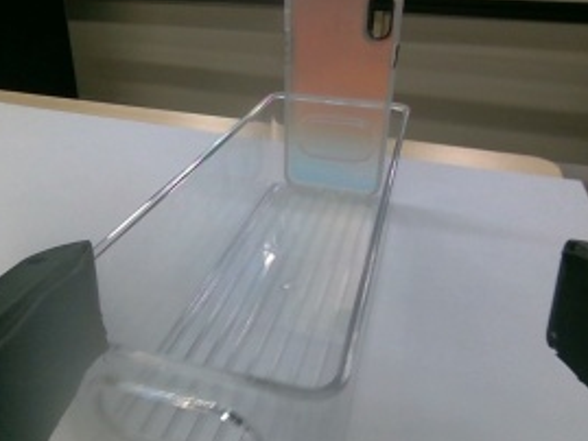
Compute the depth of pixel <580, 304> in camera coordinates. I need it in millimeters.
Looks like 85 mm.

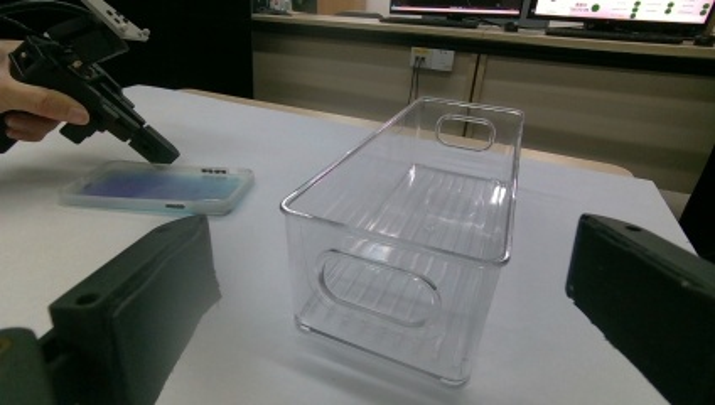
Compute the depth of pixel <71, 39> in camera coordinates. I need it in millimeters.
Looks like 294 mm.

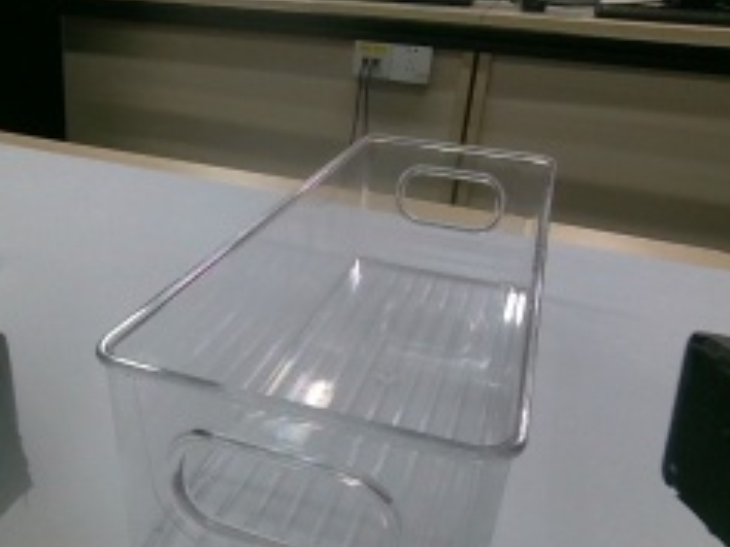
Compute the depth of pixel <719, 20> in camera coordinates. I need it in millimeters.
Looks like 1455 mm.

